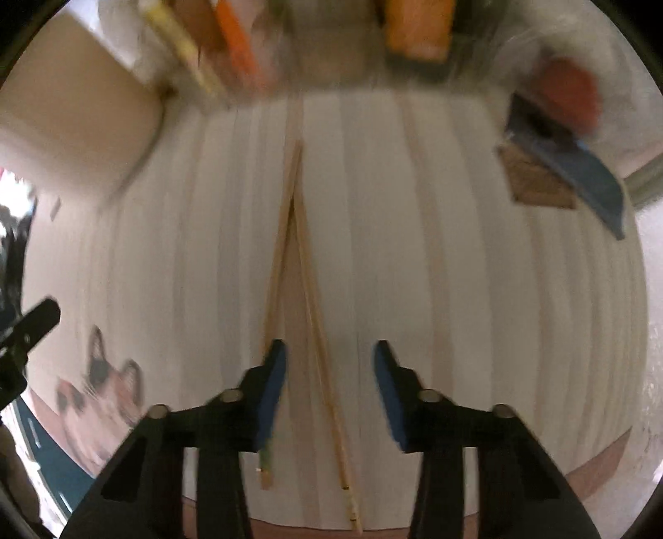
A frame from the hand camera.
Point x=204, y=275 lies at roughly 152 mm from the camera.
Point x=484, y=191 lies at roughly 141 mm from the camera.
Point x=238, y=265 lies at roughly 151 mm from the camera.
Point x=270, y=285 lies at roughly 144 mm from the camera.
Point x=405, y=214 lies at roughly 146 mm from the camera.
